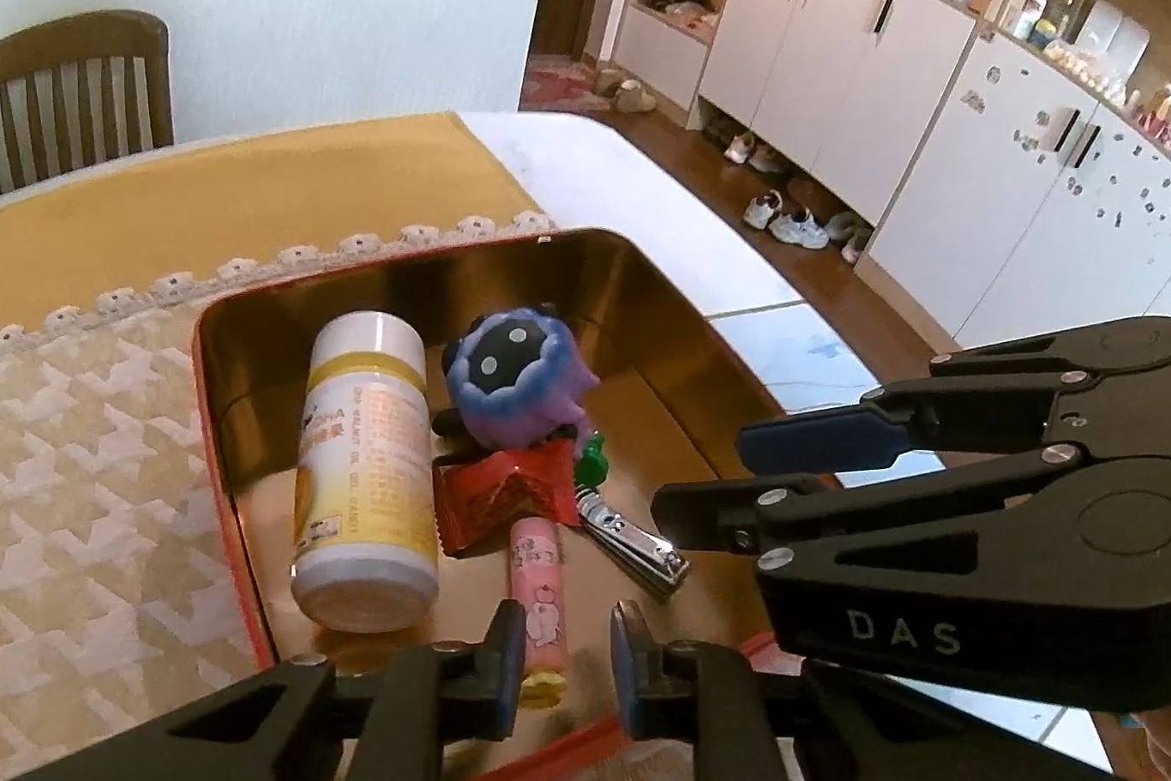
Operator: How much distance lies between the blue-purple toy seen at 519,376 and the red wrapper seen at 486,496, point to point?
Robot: about 0.042 m
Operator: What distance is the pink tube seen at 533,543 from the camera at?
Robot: about 0.209 m
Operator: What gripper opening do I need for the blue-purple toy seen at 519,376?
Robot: about 0.054 m
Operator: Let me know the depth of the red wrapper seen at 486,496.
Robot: about 0.214 m
